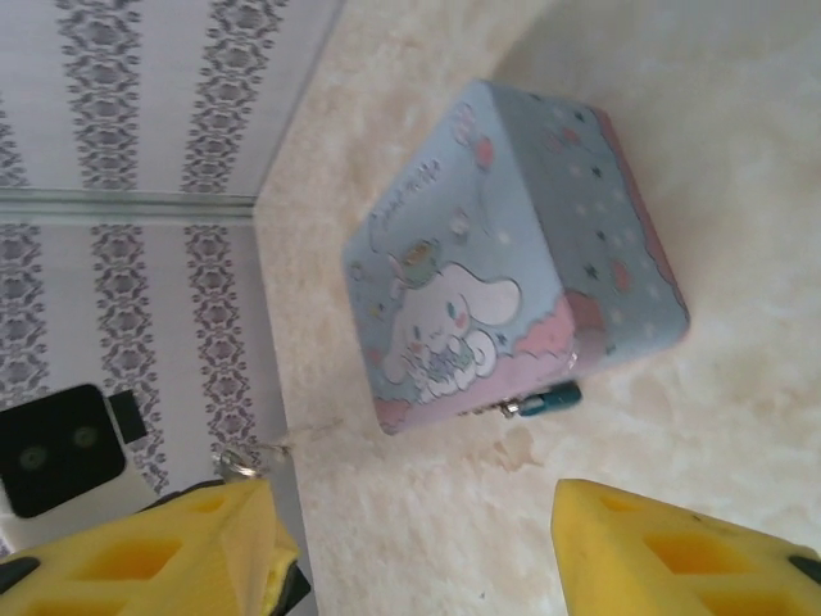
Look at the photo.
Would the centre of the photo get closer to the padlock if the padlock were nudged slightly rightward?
no
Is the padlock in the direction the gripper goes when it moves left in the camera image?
no
